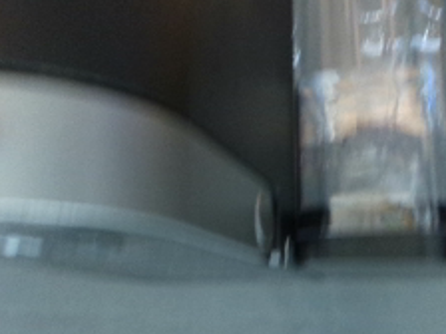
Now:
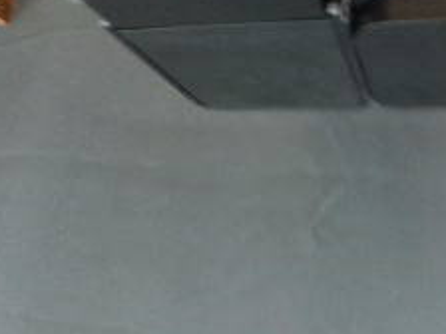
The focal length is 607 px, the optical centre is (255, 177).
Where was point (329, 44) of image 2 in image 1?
[275, 272]
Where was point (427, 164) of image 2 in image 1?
[387, 303]
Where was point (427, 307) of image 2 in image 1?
out of view
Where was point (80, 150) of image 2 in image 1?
[42, 301]
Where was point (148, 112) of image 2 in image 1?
hidden
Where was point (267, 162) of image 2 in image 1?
[231, 306]
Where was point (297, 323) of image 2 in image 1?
out of view
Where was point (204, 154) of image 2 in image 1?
[167, 300]
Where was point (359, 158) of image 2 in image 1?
[321, 299]
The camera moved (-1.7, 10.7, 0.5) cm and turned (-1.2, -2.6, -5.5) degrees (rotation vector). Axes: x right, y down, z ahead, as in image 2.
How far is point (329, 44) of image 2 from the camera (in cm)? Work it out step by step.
Same point in image 1: (275, 272)
Lens distortion: small
Corrected for the turn = (275, 272) rotated by (1.2, 2.6, 5.5) degrees = (294, 262)
Parallax in y = 262 − 44 = 218 px
Pixels from centre = 262 − 177 = 85 px
Depth = (focal length × move down − pixels from centre × move ahead) / parallax = (607 × 10.7 − 85 × 0.5) / 218 = (6494.9 − 42.5) / 218 = 6452.4 / 218 = 29.6 cm
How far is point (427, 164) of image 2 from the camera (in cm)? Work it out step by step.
Same point in image 1: (387, 303)
Lens distortion: small
Corrected for the turn = (387, 303) rotated by (1.2, 2.6, 5.5) degrees = (403, 305)
Parallax in y = 305 − 164 = 141 px
Pixels from centre = 305 − 177 = 128 px
Depth = (focal length × move down − pixels from centre × move ahead) / parallax = (607 × 10.7 − 128 × 0.5) / 141 = (6494.9 − 64) / 141 = 6430.9 / 141 = 45.6 cm
